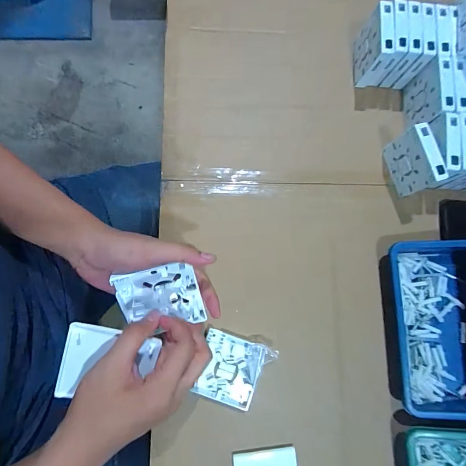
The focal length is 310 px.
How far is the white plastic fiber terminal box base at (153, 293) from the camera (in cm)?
35.4
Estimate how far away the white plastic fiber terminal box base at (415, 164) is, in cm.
46.9
